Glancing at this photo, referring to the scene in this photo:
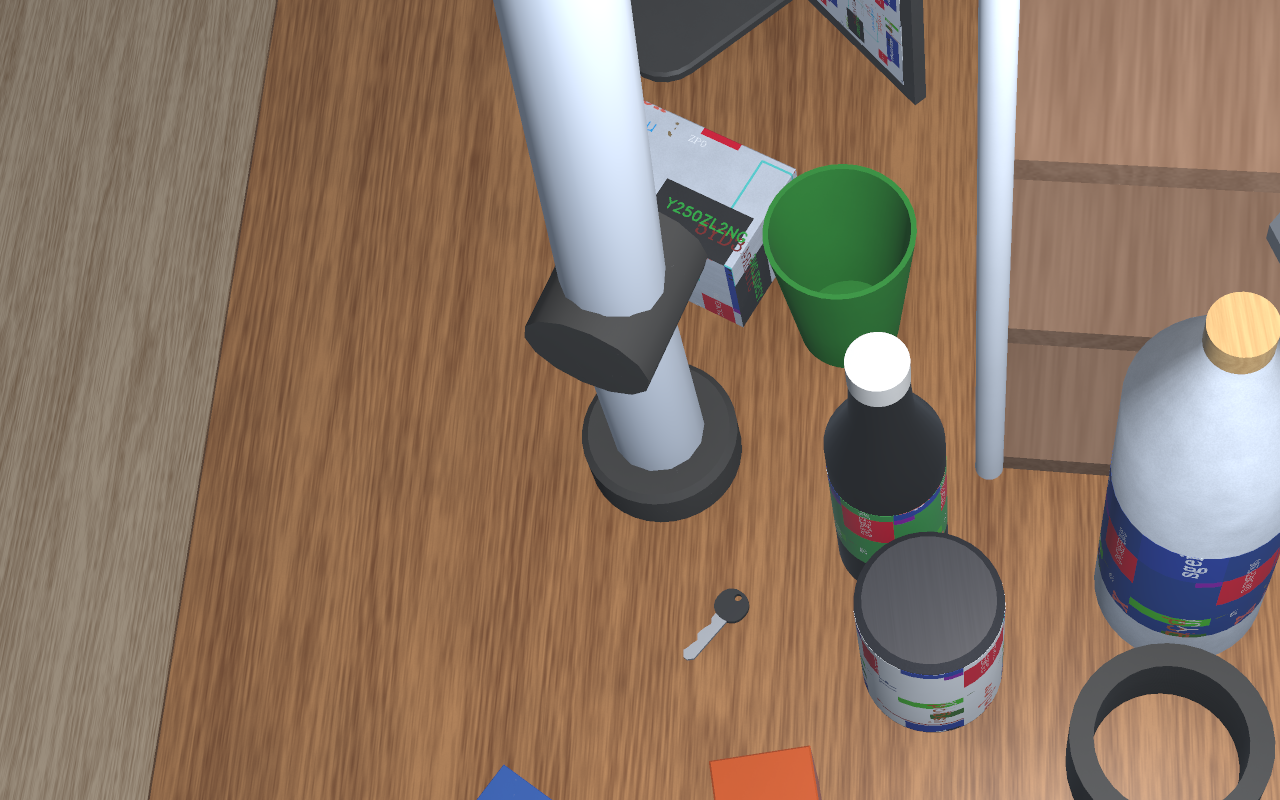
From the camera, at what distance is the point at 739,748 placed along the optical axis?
3.826ft

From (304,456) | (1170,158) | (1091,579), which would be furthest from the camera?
(304,456)

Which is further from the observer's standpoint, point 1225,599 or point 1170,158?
point 1225,599

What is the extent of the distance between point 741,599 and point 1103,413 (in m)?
0.223

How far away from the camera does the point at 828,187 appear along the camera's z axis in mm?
1190

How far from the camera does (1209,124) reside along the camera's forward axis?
2.969ft

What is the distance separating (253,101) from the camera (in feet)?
7.787

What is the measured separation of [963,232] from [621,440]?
0.251 meters

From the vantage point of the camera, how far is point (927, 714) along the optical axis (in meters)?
1.121

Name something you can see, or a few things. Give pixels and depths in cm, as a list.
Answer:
- key (720,618): 119.5 cm
- can (930,630): 106.4 cm

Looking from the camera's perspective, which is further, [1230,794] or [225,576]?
[225,576]

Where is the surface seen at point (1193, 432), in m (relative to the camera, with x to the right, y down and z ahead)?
(0.235, 0.014, 0.930)

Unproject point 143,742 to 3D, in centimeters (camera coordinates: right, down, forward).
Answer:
(-47.2, 32.6, 208.5)

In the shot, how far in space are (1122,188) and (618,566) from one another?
34.7 cm

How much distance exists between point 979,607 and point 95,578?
130.5 centimetres

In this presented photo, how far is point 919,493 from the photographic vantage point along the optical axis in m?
1.071

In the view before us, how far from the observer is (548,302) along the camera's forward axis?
1040mm

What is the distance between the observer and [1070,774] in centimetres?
111.6
